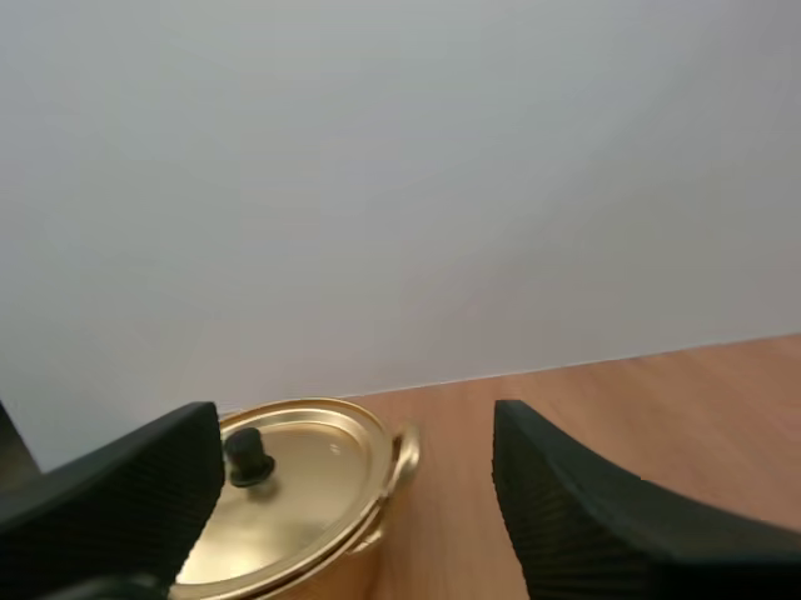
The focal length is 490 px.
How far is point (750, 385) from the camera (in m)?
0.418
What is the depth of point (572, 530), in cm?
7.2
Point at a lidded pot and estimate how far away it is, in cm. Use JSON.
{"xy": [308, 488], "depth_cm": 27.5}
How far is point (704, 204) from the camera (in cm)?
43.9
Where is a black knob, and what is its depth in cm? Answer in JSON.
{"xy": [247, 455], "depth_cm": 27.3}
